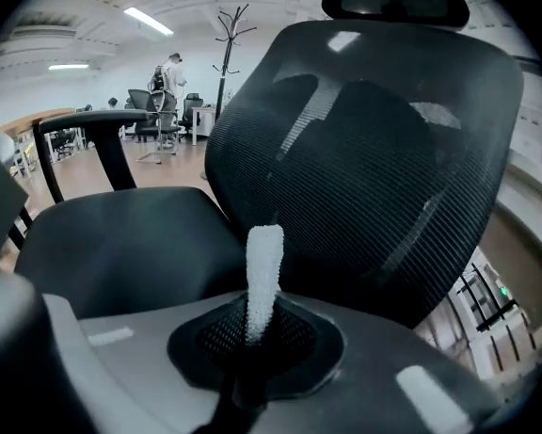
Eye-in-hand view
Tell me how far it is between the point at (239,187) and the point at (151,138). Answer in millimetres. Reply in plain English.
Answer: The point at (239,187) and the point at (151,138) are 3712 mm apart.
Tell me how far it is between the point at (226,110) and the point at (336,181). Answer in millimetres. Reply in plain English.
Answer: The point at (226,110) and the point at (336,181) are 276 mm apart.
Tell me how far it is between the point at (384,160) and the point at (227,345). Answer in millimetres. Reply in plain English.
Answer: The point at (384,160) and the point at (227,345) are 192 mm apart.
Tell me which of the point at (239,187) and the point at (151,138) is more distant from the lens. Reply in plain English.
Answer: Ranking the point at (239,187) and the point at (151,138) by depth, the farther comes out as the point at (151,138).
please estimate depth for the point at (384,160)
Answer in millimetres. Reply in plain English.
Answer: The distance from the camera to the point at (384,160) comes out to 110 mm.
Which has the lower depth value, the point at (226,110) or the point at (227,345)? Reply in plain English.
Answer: In the comparison between the point at (226,110) and the point at (227,345), the closer to the camera is the point at (227,345).
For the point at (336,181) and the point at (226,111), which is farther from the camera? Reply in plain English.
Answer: Measured from the camera, the farther of the point at (336,181) and the point at (226,111) is the point at (226,111).
